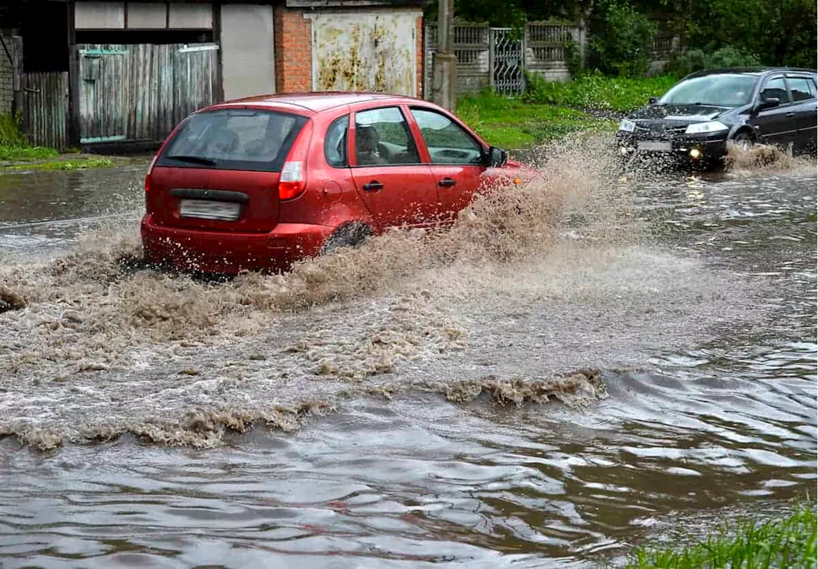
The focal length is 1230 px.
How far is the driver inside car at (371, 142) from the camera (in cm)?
973.4
